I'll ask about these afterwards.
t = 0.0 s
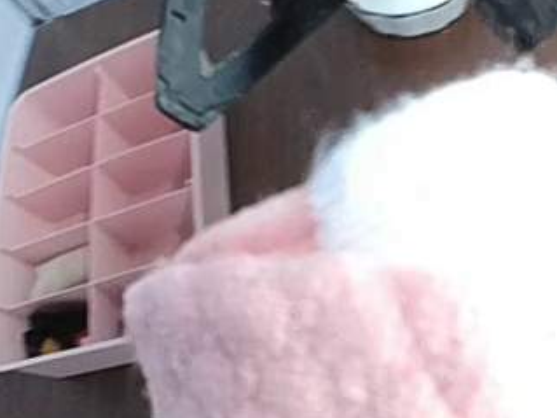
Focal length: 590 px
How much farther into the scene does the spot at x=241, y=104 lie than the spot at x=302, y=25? 0.418 metres.
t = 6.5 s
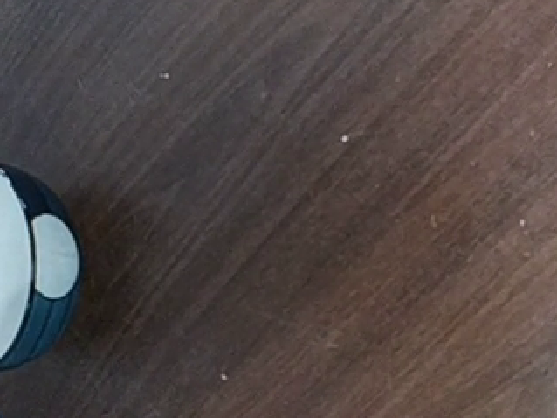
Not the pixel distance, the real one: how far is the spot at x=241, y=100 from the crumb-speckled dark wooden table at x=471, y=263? 0.140 metres.
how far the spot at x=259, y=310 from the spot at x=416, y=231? 0.084 metres.
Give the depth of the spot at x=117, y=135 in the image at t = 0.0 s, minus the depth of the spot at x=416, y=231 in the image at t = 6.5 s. 0.333 metres.
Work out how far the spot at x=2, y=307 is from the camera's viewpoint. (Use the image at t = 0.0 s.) 0.506 metres.
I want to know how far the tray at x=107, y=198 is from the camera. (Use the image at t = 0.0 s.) 0.542 metres.
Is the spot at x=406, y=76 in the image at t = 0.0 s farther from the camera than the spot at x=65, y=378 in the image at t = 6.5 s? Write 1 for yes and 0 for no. 1
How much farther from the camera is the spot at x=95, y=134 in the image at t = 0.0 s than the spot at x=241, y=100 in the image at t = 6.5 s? 0.261 metres.
